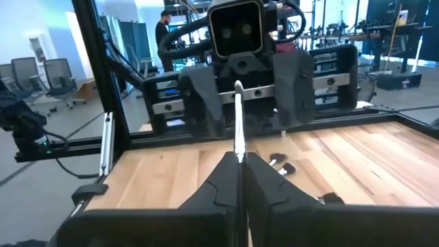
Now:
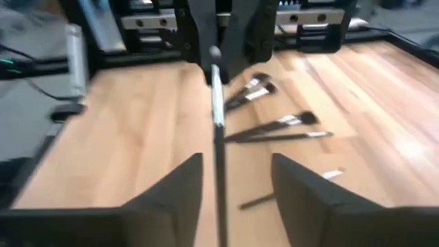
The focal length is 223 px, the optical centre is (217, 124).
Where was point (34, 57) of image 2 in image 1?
[66, 139]
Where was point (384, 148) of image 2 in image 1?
hidden
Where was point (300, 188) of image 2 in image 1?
on the gripper
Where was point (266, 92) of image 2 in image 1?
[285, 172]
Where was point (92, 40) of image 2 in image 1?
[120, 124]
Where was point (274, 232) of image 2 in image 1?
out of view
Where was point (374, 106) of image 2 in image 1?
[401, 186]
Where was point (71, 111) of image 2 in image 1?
[93, 191]
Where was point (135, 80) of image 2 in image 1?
[156, 160]
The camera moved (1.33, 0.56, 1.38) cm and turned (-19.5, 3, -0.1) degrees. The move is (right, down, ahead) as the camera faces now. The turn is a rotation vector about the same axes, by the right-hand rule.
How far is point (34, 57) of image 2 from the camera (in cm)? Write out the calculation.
In image 1: (66, 139)
Lens distortion: small
Without the rotation = (66, 139) rotated by (19.5, -3, 0.1) degrees = (42, 60)
Parallax in x = 42 - 34 = 8 px, too small to triangulate
Estimated depth ≈ 56.1 cm
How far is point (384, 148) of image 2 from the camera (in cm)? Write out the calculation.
In image 1: hidden, so can't triangulate
Estimated depth ≈ 30.0 cm
